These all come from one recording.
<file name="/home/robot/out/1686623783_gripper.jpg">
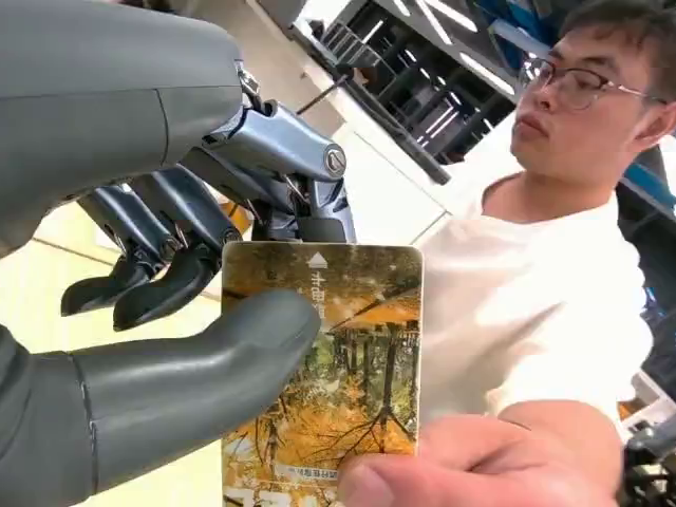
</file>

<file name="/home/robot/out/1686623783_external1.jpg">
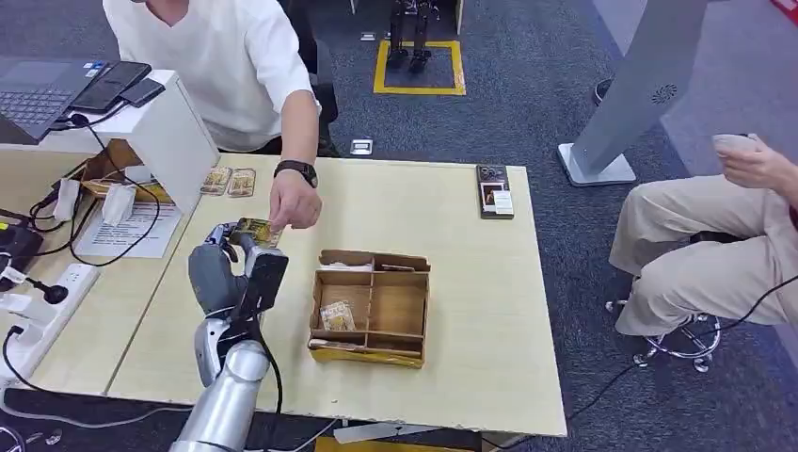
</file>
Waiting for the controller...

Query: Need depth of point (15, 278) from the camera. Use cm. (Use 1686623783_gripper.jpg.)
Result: 31.8
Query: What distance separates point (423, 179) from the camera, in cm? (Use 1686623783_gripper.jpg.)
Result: 47.2
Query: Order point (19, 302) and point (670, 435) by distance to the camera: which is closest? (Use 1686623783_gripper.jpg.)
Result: point (19, 302)
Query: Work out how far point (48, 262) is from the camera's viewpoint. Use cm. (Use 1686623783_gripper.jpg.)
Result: 35.1
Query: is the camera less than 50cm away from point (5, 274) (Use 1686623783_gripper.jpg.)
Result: Yes.
